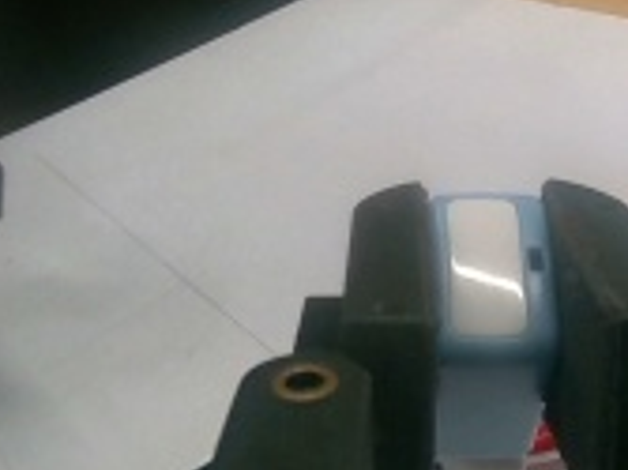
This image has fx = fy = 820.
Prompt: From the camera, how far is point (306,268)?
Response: 34.1 centimetres

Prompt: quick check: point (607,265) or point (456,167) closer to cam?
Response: point (607,265)

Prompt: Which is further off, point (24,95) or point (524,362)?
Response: point (24,95)

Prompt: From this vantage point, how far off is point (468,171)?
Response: 37.1 centimetres

